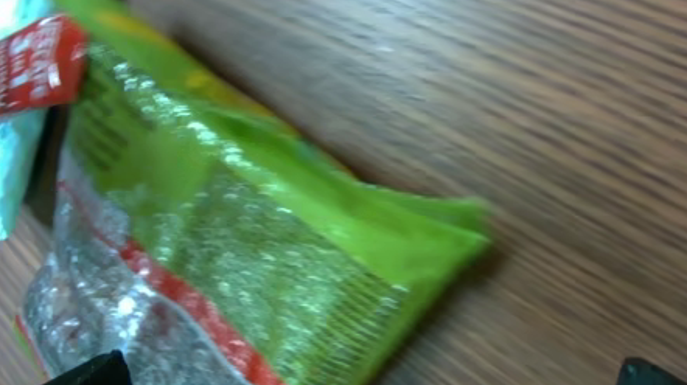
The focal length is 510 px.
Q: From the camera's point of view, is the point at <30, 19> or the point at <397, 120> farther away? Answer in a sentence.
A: The point at <30, 19> is the more distant one.
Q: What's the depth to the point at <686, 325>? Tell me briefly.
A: Roughly 10 cm.
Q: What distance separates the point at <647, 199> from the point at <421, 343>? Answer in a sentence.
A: The distance is about 6 cm.
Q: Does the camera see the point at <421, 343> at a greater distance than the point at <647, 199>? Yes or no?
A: yes
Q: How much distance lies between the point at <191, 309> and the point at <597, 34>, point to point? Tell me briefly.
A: Around 12 cm, point to point.
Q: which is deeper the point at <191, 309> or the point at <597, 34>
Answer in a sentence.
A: The point at <191, 309> is further.
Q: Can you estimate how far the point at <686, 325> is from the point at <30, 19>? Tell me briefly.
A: 21 cm or so.
